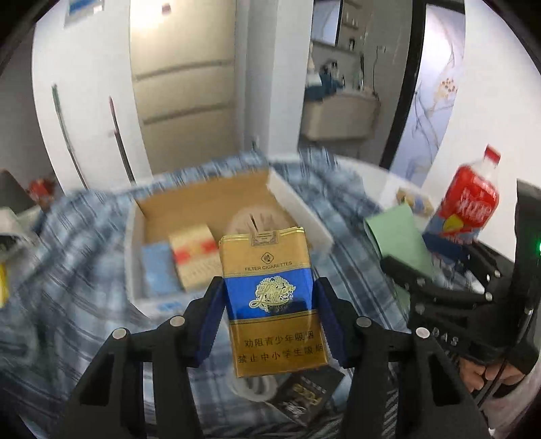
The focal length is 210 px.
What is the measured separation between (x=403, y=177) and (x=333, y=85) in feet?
3.733

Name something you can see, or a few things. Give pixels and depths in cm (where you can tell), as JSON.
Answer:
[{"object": "open cardboard box", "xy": [202, 199], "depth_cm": 33.0}, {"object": "blue plaid cloth", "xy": [68, 270]}, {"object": "blue pack", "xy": [157, 266], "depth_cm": 21.3}, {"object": "red-labelled drink bottle", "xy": [466, 209]}, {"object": "gold-and-blue soft cigarette pack", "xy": [272, 300], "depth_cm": 10.8}]

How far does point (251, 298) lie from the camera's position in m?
0.108

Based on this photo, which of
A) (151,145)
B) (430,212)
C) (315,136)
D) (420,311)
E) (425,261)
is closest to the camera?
(420,311)

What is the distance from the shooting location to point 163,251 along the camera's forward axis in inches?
9.19

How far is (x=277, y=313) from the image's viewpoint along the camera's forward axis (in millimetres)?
106

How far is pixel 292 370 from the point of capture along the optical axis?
0.096 meters

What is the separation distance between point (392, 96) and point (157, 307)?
7.065 feet

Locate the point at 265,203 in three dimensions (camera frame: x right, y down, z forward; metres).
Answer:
(-0.008, -0.041, 0.347)

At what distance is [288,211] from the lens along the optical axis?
1.088 ft

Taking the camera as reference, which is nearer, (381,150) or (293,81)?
(293,81)

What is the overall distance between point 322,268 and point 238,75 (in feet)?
5.212

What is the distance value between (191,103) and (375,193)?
0.944m

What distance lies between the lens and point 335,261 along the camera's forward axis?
0.893 feet

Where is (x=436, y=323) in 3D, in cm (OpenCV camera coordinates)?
(10.8, 6.2, 9.2)

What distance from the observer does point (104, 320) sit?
0.584 feet

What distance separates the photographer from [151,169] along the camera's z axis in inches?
38.96
